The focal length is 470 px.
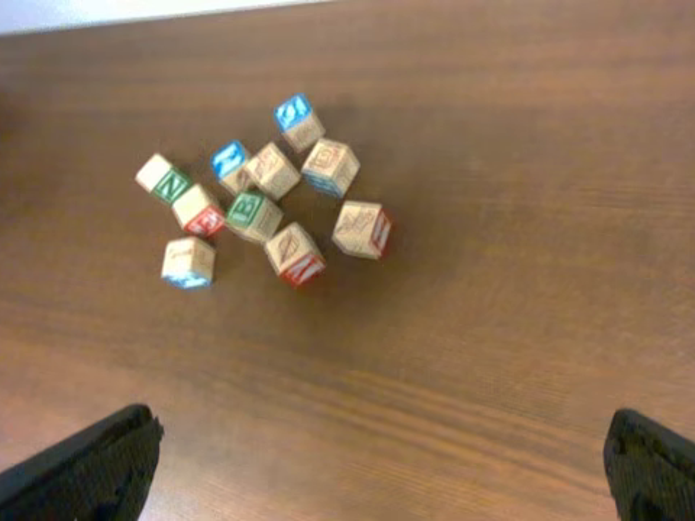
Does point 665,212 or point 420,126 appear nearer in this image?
point 665,212

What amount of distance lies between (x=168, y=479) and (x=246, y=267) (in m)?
0.173

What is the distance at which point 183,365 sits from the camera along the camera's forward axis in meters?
0.394

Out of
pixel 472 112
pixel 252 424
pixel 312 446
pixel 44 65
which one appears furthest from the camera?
pixel 44 65

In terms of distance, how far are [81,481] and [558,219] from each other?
1.048 feet

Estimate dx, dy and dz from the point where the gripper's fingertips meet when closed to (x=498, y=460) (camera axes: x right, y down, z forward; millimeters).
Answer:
(86, 87, 184)

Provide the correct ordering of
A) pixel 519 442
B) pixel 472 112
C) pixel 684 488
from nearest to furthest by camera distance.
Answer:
pixel 684 488
pixel 519 442
pixel 472 112

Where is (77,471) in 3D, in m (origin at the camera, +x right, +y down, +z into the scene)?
(-0.041, 0.032, 0.074)

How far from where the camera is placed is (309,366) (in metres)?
0.351

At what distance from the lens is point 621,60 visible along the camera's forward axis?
1.163 feet

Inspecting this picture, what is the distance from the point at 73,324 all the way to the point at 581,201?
0.458 metres

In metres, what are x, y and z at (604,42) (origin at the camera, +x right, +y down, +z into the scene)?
(0.210, -0.178, 0.367)

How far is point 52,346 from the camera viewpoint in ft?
1.504

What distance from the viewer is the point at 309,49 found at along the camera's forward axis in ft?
1.624

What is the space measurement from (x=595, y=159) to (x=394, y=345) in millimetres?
199

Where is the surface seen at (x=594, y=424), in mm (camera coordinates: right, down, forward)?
(146, 97, 266)

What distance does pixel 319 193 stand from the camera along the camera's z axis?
1.355 ft

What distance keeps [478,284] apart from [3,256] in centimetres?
51.9

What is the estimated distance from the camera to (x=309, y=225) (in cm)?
40.3

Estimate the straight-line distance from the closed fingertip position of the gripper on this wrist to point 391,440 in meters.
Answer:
0.230

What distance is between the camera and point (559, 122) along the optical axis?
0.353 m

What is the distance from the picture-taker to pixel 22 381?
45.5 cm

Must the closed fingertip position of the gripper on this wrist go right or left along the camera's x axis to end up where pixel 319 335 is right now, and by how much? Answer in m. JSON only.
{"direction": "left", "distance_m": 0.027}

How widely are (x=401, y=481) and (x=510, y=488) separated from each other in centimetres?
6.7

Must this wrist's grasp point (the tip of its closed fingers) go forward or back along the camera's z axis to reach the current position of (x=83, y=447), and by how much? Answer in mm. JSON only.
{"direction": "back", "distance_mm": 19}

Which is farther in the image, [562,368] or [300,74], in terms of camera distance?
[300,74]

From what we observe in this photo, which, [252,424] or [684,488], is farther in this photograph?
[252,424]
